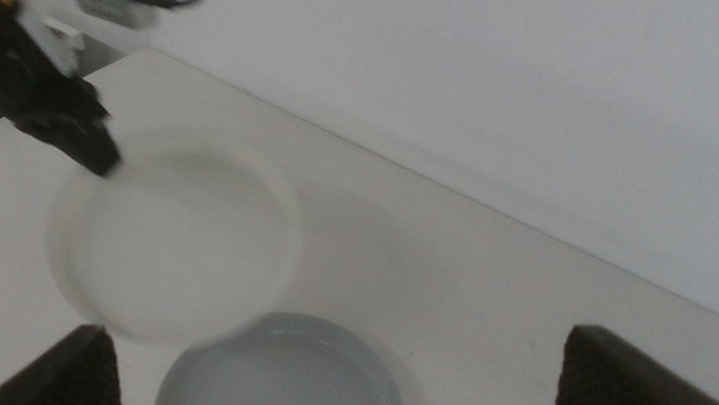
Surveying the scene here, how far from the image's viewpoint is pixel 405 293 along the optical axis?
25.67 inches

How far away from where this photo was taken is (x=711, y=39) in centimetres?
55.0

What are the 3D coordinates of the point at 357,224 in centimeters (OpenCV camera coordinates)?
(-0.2, 2.1, 71.2)

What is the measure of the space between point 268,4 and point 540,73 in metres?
0.320

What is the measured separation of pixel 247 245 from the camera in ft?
1.961

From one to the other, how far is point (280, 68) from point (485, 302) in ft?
1.222

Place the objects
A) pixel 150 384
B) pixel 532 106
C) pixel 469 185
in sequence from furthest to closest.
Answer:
pixel 469 185 → pixel 532 106 → pixel 150 384

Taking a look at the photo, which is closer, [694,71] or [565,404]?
[565,404]

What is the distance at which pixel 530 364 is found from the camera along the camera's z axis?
0.609 m

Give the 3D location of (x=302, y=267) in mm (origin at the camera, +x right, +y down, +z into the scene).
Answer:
(-52, 60, 665)

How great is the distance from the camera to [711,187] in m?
0.614

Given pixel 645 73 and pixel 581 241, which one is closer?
pixel 645 73

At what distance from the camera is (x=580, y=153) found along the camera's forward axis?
0.668 meters

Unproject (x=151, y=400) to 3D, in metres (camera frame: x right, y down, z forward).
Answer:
(-0.161, 0.153, 0.559)

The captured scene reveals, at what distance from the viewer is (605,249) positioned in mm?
709

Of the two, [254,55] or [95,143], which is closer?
[95,143]

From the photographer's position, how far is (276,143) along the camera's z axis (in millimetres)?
800

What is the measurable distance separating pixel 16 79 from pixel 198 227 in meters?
0.199

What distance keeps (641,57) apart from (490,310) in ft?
0.792

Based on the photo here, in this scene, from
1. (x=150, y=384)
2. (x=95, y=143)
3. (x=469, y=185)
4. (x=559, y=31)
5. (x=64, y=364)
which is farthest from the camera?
(x=469, y=185)

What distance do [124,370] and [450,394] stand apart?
0.259m

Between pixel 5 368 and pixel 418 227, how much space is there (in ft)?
1.263

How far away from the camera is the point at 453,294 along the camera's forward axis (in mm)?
655
